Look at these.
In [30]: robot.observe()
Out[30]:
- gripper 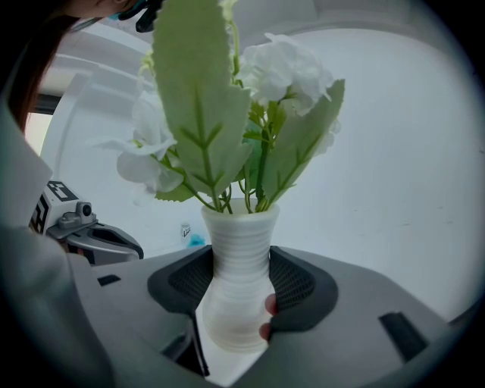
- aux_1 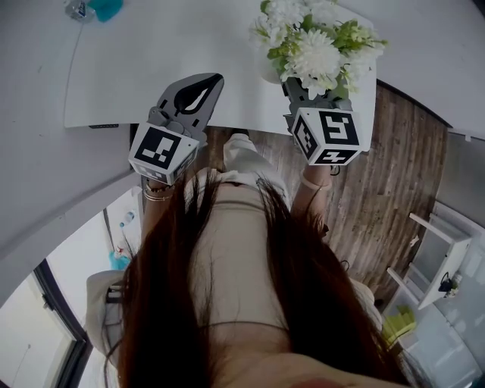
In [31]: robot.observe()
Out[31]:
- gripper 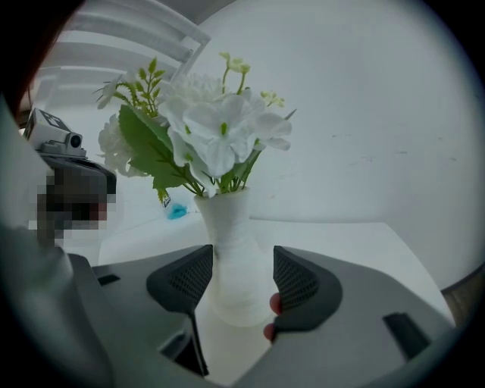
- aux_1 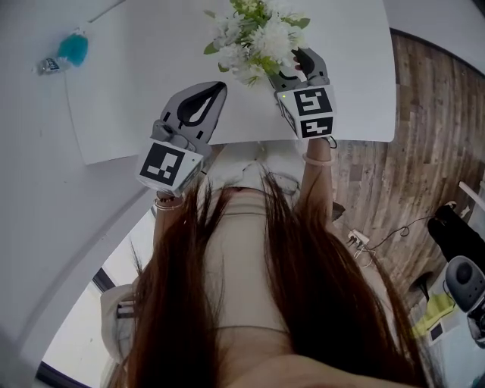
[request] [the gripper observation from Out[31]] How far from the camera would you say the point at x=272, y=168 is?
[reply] approx. 43.7 cm
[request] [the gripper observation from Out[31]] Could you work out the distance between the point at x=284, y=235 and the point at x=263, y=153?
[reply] approx. 31.6 cm
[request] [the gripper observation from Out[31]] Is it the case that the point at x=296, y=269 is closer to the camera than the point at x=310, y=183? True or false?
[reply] true
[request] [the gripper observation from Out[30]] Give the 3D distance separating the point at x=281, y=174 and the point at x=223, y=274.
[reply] approx. 9.0 cm
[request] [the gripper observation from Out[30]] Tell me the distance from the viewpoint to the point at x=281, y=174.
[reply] approx. 6.6 cm
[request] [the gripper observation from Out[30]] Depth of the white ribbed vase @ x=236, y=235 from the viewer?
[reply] approx. 7.1 cm
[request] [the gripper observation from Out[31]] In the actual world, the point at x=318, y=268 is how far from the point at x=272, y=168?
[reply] approx. 41.4 cm
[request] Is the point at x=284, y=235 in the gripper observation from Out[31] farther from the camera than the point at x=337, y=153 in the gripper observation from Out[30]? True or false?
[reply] true
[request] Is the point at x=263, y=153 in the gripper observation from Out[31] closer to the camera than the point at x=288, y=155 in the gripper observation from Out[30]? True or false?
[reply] false
